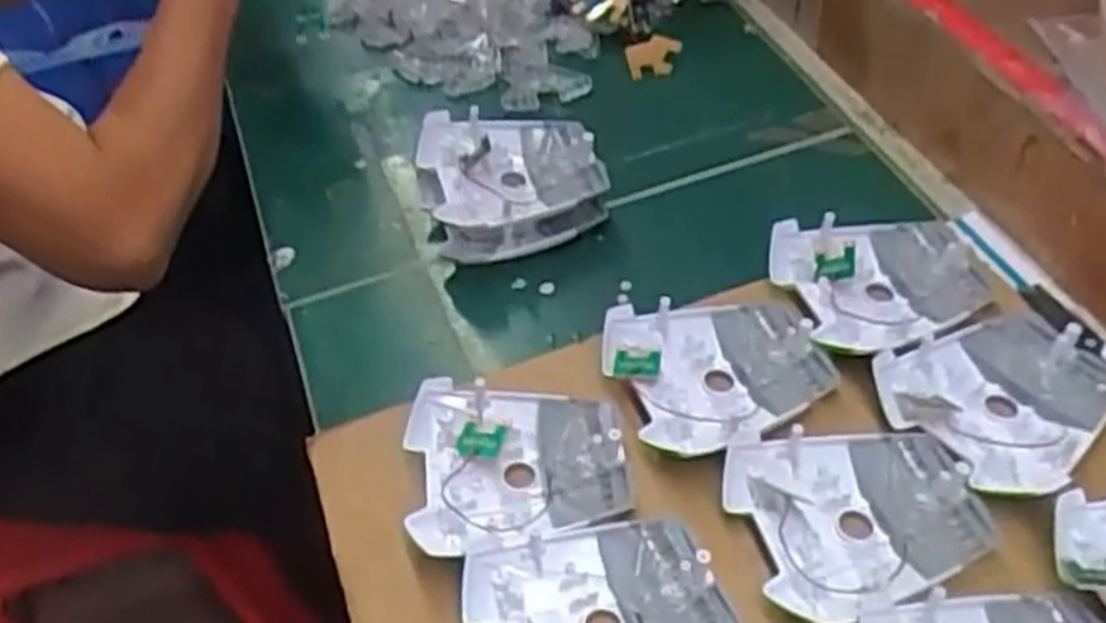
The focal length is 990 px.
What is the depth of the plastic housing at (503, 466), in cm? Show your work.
Endpoints: (402, 446), (624, 446)
Real span ≈ 11.1 cm
Apparent span = 624 − 402 = 222 px
Depth = focal length × real span / apparent span = 990 × 11.1 / 222 = 49.5 cm
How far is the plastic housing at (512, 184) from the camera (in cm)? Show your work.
Endpoints: (416, 181), (609, 181)
Real span ≈ 12.2 cm
Apparent span = 609 − 416 = 193 px
Depth = focal length × real span / apparent span = 990 × 12.2 / 193 = 62.6 cm
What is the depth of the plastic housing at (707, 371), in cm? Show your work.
Endpoints: (602, 372), (837, 369)
Real span ≈ 12.4 cm
Apparent span = √((837 − 602)² + (372 − 369)²) = 235 px
Depth = focal length × real span / apparent span = 990 × 12.4 / 235 = 52.2 cm
